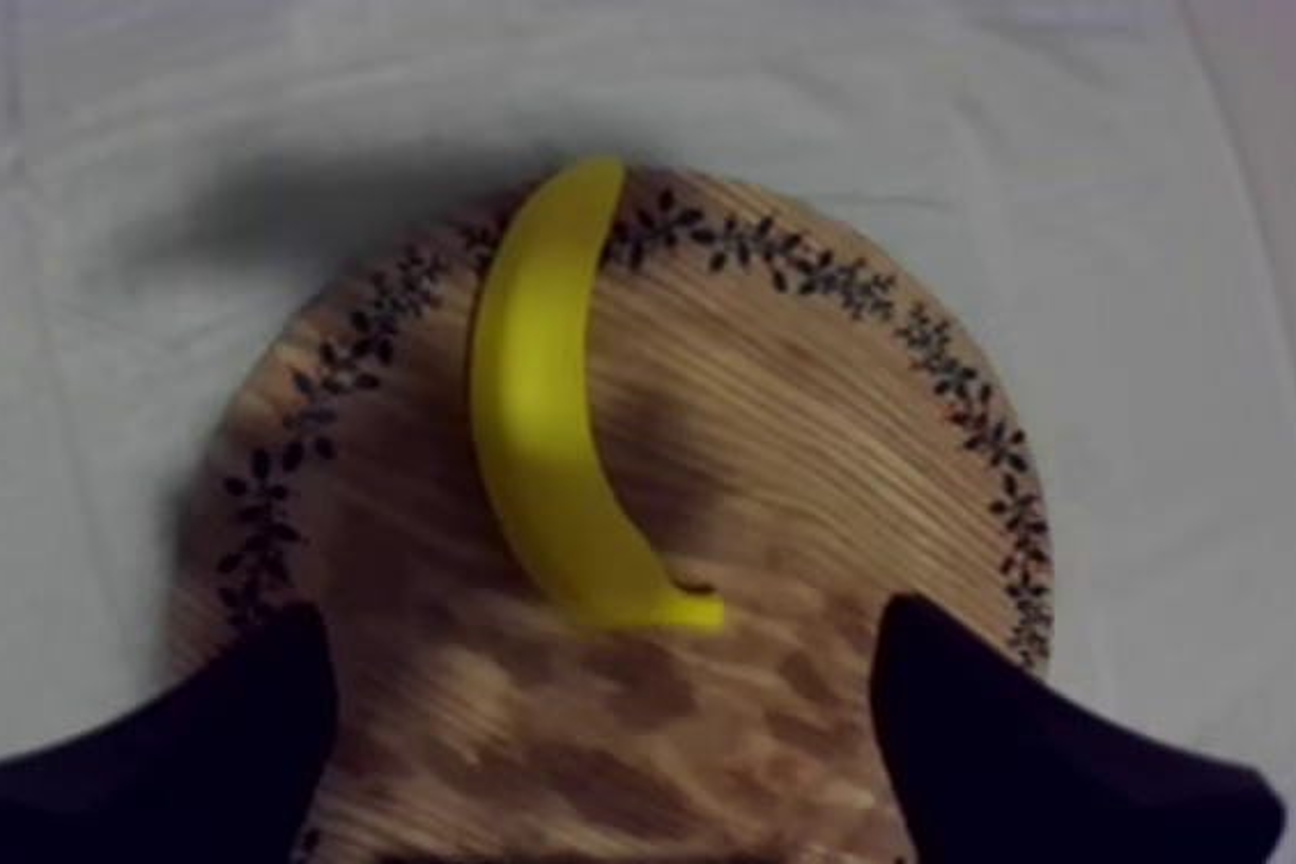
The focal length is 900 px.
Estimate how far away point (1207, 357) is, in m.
0.359
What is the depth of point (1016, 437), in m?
0.309
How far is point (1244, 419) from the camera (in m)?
0.366
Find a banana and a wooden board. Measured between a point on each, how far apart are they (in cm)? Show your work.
Banana: pixel (541, 437), depth ~ 23.5 cm
Wooden board: pixel (830, 483), depth ~ 29.5 cm
Offset in the image plane ~ 9.1 cm
Depth offset = 29.5 - 23.5 = 6.0 cm
Distance = sqrt(offset in the image plane**2 + depth offset**2) = sqrt(9.1**2 + 6.0**2) = 10.9 cm
